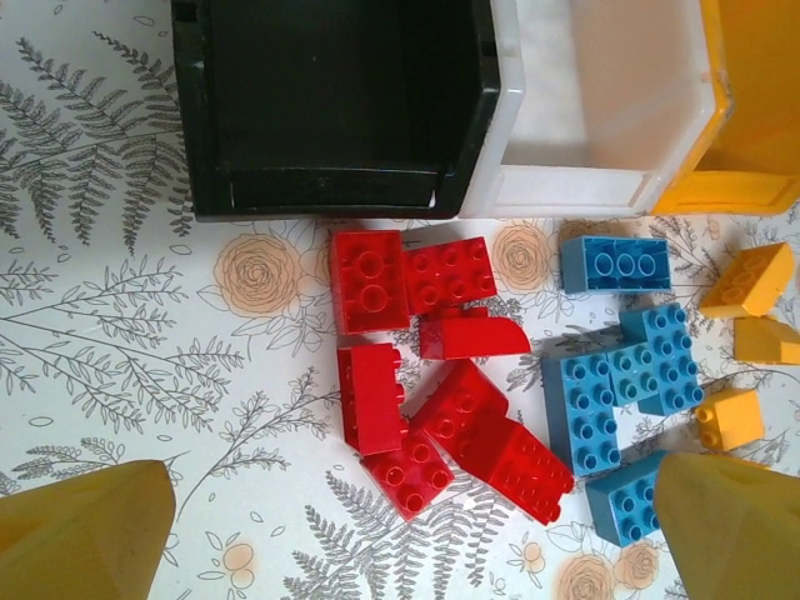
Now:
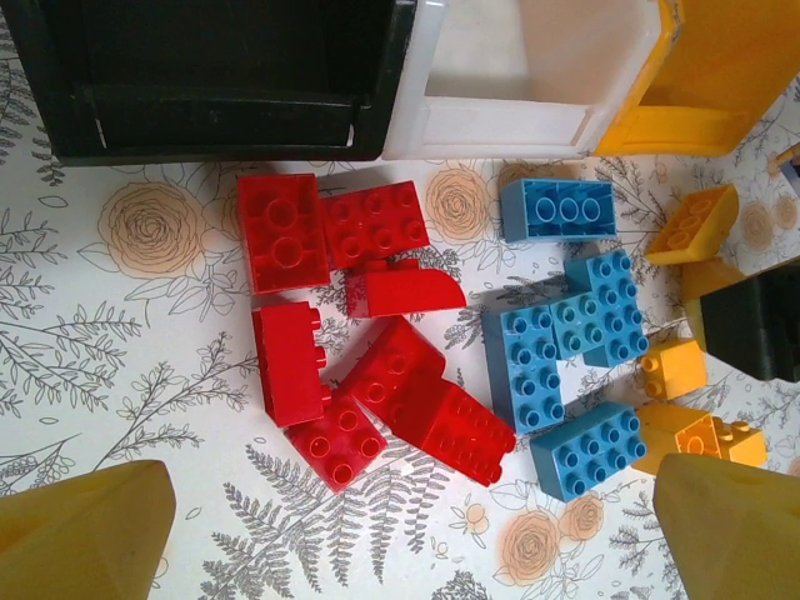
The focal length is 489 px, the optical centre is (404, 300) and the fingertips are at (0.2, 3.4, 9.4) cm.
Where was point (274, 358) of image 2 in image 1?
[360, 393]
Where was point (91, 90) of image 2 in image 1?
[230, 162]
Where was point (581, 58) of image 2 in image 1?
[639, 128]
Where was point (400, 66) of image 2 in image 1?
[481, 141]
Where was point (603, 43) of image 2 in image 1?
[660, 116]
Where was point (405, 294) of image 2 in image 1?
[476, 339]
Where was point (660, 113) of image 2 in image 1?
[714, 177]
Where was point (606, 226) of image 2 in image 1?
[662, 281]
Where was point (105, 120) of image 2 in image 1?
[237, 185]
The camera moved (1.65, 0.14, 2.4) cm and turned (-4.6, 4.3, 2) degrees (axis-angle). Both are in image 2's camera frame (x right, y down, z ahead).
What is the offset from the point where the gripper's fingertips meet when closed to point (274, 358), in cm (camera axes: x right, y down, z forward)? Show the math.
In image 1: (360, 393)
Lens distortion: small
Corrected for the turn = (360, 393) rotated by (4.6, -4.3, -2) degrees = (326, 356)
Parallax in x = 326 - 274 = 52 px
Pixels from centre = 326 - 404 = -78 px
Depth = (focal length * move right - pixels from centre * move ahead) / parallax = (489 * 1.65 - (-78) * 2.4) / 52 = (806.85 - (-187.2)) / 52 = 994.05 / 52 = 19.1 cm
Right of the camera = (x - centre x) * depth / focal length = (274 - 404) * 19.1 / 489 = -5.1 cm
Down from the camera = (y - centre y) * depth / focal length = (358 - 300) * 19.1 / 489 = 2.3 cm
Offset = (right, down, depth) - fingertips = (-5.1, 2.3, 19.1) - (0.2, 3.4, 9.4) = (-5.3, -1.1, 9.7) cm
If I closed now, would that point be between the fingertips? no
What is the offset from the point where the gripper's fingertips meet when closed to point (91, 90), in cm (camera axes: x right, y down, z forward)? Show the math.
In image 1: (230, 162)
Lens distortion: small
Corrected for the turn = (230, 162) rotated by (4.6, -4.3, -2) degrees = (176, 121)
Parallax in x = 176 - 91 = 85 px
Pixels from centre = 176 - 404 = -228 px
Depth = (focal length * move right - pixels from centre * move ahead) / parallax = (489 * 1.65 - (-228) * 2.4) / 85 = (806.85 - (-547.2)) / 85 = 1354.05 / 85 = 15.9 cm
Right of the camera = (x - centre x) * depth / focal length = (91 - 404) * 15.9 / 489 = -10.2 cm
Down from the camera = (y - centre y) * depth / focal length = (90 - 300) * 15.9 / 489 = -6.8 cm
Offset = (right, down, depth) - fingertips = (-10.2, -6.8, 15.9) - (0.2, 3.4, 9.4) = (-10.4, -10.2, 6.5) cm
If I closed now, would that point be between the fingertips? no
